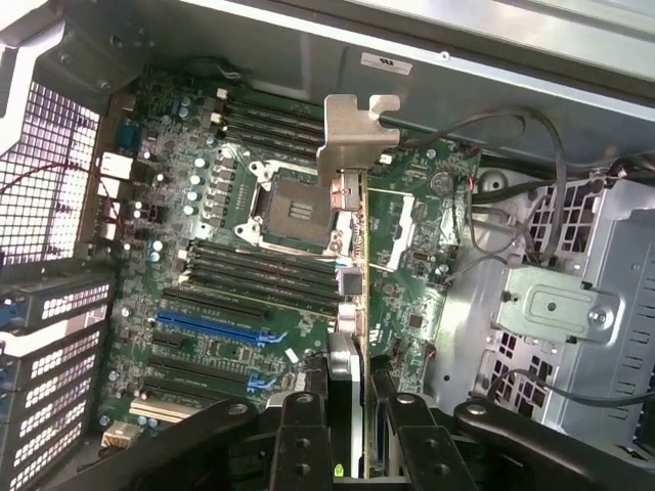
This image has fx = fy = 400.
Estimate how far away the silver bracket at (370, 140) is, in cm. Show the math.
Physical size ≈ 2.4 cm
Opposite edges: (325, 140), (398, 140)
Size in pixels = 398 - 325 = 73 px
Depth = focal length × physical size / size in pixels = 400 × 2.4 / 73 = 13.2 cm
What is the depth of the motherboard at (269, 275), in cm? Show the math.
Physical size ≈ 28.1 cm
Opposite edges: (120, 246), (440, 310)
Size in pixels = √((440 - 120)² + (310 - 246)²) = 326 px
Depth = focal length × physical size / size in pixels = 400 × 28.1 / 326 = 34.5 cm
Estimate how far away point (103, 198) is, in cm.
32.6
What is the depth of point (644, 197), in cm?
27.9
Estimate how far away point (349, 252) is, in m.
0.344
